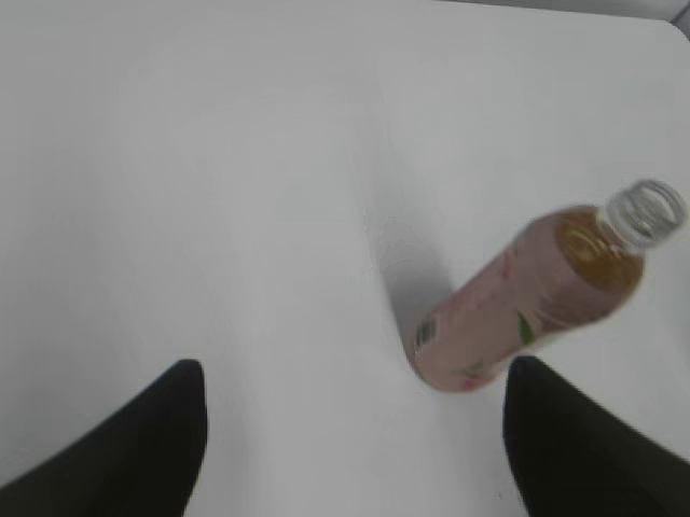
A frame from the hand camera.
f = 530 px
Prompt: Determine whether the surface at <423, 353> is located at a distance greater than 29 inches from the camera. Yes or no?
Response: No.

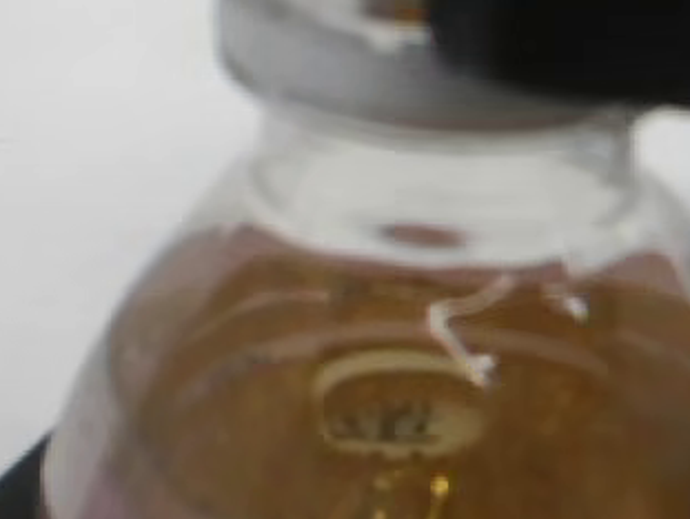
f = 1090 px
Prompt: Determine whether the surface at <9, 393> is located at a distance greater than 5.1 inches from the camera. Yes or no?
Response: Yes.

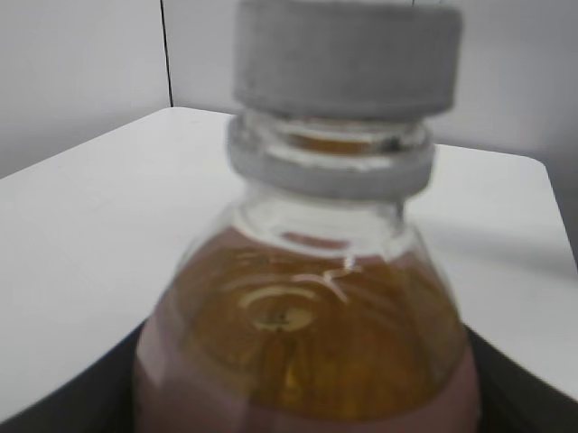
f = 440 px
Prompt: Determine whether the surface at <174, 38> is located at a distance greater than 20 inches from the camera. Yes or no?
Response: Yes.

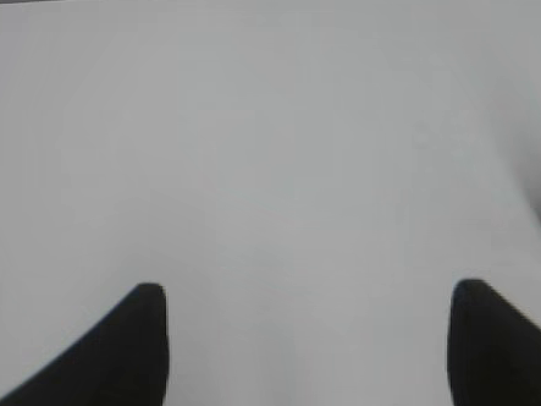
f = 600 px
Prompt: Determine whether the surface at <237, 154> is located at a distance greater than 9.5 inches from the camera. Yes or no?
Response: Yes.

